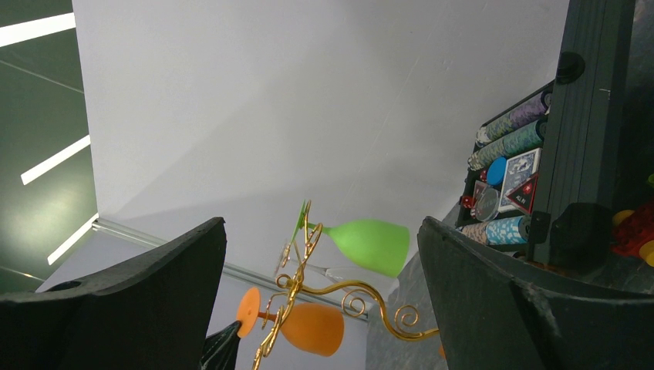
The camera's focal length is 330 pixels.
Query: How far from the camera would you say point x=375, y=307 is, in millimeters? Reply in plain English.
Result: The camera is separated from point x=375, y=307 by 1042 millimeters.
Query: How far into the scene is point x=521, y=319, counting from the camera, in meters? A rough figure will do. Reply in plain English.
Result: From the lens, point x=521, y=319 is about 0.07 meters away.
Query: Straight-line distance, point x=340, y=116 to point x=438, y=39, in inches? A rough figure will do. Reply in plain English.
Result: distance from point x=340, y=116 to point x=438, y=39 is roughly 10 inches
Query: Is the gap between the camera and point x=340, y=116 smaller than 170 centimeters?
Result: Yes.
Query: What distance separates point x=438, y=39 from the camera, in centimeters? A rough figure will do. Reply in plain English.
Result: The camera is separated from point x=438, y=39 by 61 centimeters.
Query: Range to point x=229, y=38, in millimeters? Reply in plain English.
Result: Point x=229, y=38 sits 667 millimeters from the camera.
